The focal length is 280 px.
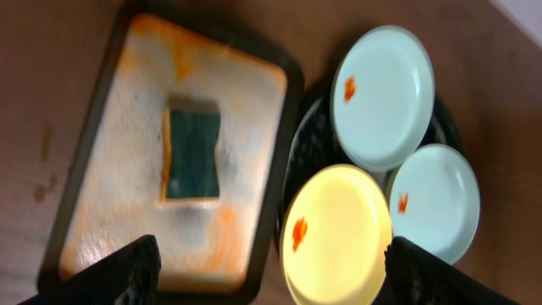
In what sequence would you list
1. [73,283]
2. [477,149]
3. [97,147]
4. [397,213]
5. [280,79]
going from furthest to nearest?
1. [477,149]
2. [397,213]
3. [280,79]
4. [97,147]
5. [73,283]

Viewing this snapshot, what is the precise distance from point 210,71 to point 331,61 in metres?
0.169

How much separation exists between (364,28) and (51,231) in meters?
0.441

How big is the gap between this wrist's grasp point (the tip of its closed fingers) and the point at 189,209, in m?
0.209

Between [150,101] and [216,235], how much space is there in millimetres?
154

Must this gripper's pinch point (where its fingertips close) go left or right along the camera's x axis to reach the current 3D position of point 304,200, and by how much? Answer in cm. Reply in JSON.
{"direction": "right", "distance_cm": 3.8}

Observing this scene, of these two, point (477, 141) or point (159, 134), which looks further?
point (477, 141)

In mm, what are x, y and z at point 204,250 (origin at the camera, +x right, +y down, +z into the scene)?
(-73, 103, 290)

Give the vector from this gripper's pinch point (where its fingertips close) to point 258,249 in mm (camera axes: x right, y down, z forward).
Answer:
(-16, 76, 218)

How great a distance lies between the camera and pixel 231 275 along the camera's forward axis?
302 millimetres

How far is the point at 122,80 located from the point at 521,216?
30.62 inches

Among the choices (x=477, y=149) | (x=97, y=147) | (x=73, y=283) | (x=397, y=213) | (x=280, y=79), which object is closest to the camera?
(x=73, y=283)

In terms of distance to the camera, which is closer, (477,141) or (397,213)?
(397,213)

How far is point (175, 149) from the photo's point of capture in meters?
0.257

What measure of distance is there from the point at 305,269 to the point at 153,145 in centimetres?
22.3

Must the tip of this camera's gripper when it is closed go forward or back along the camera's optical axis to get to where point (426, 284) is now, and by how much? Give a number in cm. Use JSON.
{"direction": "back", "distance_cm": 2.3}

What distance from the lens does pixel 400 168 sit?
0.404 meters

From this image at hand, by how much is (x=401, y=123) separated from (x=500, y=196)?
33.2 cm

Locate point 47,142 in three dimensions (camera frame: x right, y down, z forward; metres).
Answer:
(-0.199, -0.009, 0.240)

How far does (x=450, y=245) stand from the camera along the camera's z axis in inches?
17.70

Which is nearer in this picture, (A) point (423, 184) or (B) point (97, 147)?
(B) point (97, 147)

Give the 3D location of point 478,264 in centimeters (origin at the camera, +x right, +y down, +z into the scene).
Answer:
(38.8, 21.2, 51.5)

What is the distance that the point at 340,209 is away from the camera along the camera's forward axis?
1.195 ft

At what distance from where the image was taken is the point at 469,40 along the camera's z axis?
51.2 cm

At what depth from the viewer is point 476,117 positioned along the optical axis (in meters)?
0.520

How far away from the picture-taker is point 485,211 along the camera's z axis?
0.527 meters

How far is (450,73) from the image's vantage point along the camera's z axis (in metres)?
0.485
